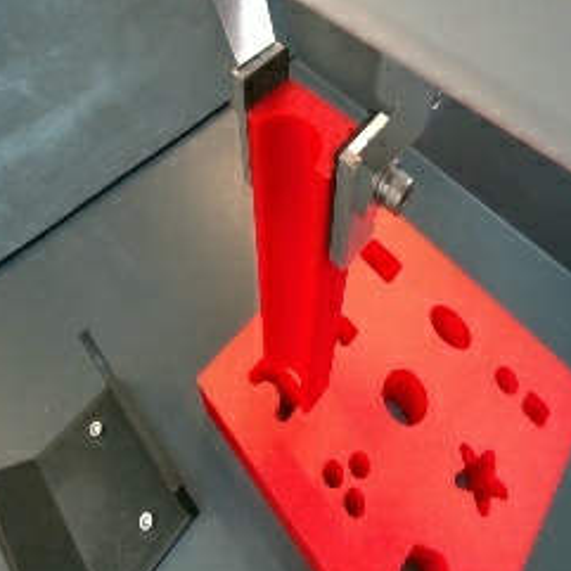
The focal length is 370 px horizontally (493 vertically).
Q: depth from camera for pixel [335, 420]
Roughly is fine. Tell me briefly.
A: Estimated at 28cm.
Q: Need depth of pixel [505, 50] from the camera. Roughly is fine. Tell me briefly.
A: 6cm from the camera.
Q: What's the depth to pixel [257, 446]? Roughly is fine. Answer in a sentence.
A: That's 27cm.
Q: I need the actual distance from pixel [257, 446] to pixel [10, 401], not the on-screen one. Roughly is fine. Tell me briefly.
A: Around 24cm, point to point.
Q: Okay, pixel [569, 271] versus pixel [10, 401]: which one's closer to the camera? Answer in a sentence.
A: Pixel [10, 401] is closer.
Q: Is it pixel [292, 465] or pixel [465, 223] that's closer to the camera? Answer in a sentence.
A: Pixel [292, 465] is closer.
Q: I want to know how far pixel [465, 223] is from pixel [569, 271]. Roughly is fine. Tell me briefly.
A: Best guess: 12cm.
